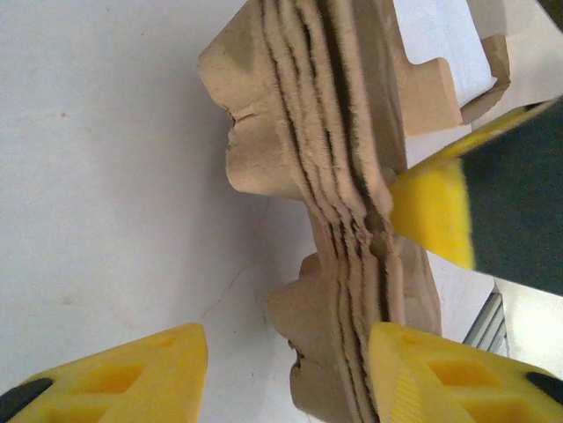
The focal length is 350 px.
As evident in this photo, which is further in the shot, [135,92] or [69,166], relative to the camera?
[135,92]

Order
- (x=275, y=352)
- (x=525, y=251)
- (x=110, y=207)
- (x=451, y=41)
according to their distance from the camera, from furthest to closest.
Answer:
(x=451, y=41) > (x=275, y=352) > (x=110, y=207) > (x=525, y=251)

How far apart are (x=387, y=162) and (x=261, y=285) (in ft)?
0.33

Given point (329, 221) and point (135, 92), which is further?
point (135, 92)

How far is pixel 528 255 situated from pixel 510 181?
21mm

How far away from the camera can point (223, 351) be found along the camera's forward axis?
183 millimetres

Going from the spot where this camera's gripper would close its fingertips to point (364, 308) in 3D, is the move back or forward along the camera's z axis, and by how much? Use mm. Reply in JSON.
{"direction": "forward", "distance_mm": 24}

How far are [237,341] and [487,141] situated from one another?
6.10 inches

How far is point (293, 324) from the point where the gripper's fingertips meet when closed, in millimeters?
56

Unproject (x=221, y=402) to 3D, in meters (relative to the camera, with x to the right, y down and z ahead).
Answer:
(-0.032, 0.101, 0.181)

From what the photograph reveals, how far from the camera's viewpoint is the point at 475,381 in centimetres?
6.9

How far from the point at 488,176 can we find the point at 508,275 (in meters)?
0.03

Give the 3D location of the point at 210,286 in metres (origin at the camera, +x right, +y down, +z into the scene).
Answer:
(-0.037, 0.039, 0.180)

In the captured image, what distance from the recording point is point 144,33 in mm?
161

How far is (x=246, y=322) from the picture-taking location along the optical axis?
196 mm

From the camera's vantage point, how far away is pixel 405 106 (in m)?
0.32

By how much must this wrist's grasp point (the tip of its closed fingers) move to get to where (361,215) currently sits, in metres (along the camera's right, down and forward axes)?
(0.025, -0.033, 0.022)

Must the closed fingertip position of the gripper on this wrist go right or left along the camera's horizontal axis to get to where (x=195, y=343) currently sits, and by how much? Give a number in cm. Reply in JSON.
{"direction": "left", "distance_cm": 2.3}

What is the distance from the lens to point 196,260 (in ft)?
0.58

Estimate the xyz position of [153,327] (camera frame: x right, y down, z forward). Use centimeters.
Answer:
(-5.9, 5.3, 15.8)

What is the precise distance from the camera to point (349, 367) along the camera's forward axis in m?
0.12

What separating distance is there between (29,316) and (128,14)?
13.4 centimetres

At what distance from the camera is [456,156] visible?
0.10m

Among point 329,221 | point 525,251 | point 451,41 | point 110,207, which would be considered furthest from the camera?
point 451,41

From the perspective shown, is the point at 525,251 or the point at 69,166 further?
the point at 69,166

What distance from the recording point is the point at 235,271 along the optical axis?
7.56 inches

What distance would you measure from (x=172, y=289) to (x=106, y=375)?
0.10m
